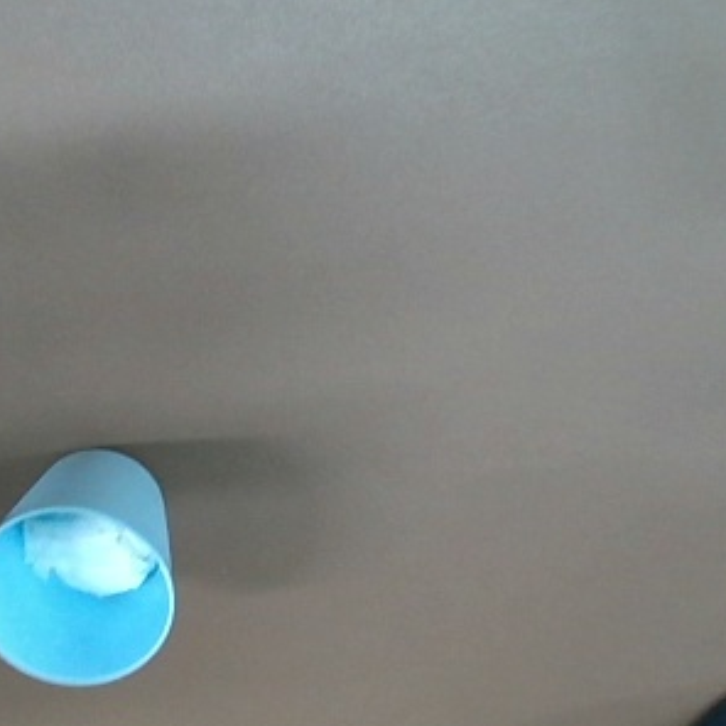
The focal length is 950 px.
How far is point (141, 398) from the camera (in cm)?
40.8
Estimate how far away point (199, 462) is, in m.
0.42
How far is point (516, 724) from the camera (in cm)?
48.0
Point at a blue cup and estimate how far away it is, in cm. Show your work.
Location: (60, 634)
Opposite edges: (17, 506), (159, 648)
Size in the image = √((159 - 17)² + (648 - 506)²) = 201 px
Physical size ≈ 7.8 cm
Distance from the camera = focal length · physical size / size in the image = 950 · 7.8 / 201 = 36.9 cm
